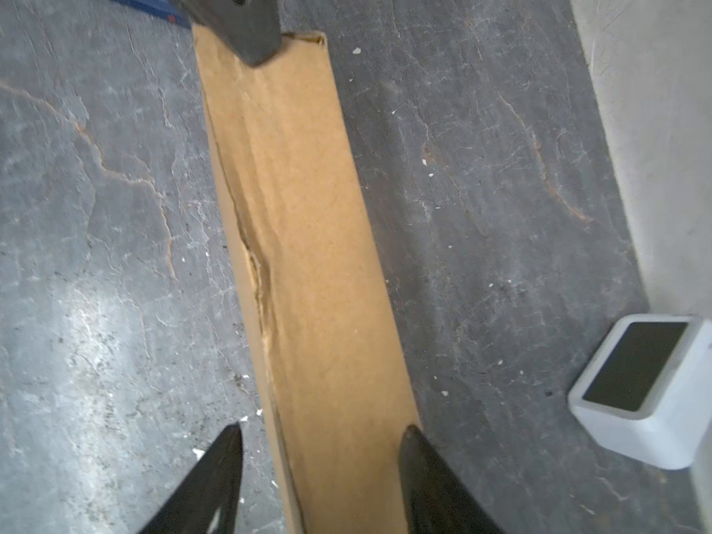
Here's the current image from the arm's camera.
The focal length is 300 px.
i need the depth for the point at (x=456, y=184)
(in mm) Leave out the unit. 335
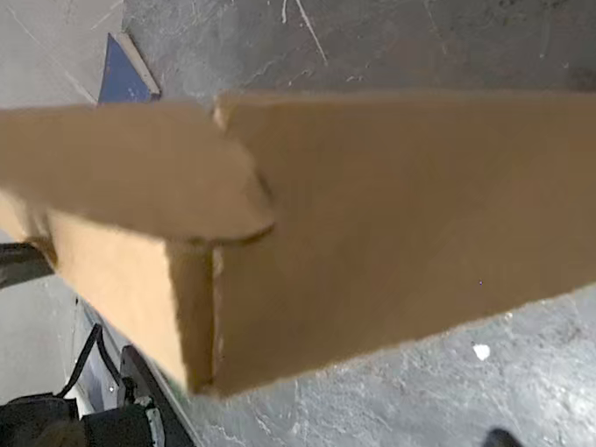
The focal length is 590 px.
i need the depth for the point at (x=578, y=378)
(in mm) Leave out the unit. 226
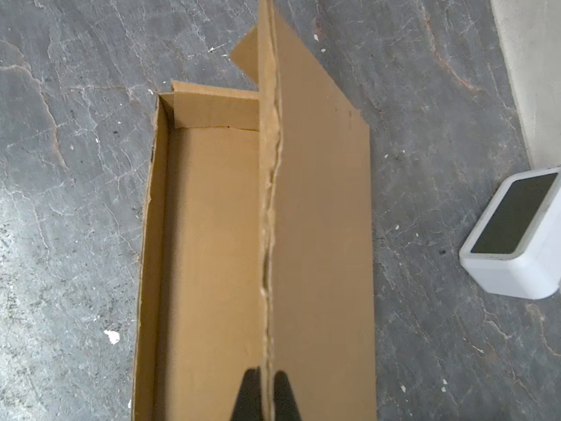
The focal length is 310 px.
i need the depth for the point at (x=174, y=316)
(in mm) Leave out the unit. 245
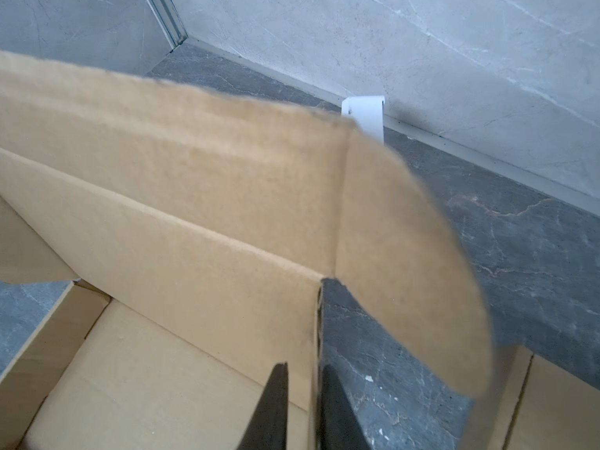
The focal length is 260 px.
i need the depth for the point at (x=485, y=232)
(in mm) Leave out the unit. 281
